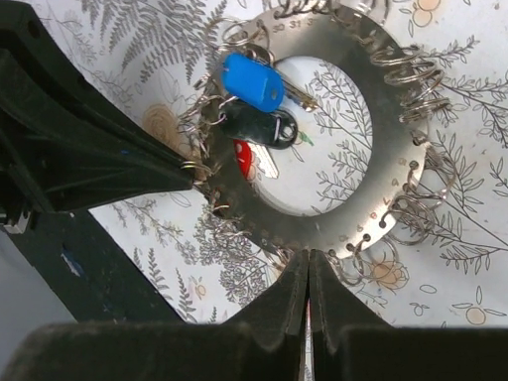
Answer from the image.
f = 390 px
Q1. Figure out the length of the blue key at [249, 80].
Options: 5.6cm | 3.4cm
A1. 3.4cm

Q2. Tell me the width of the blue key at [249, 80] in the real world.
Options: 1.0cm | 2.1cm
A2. 2.1cm

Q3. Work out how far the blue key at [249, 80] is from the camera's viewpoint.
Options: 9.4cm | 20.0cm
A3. 20.0cm

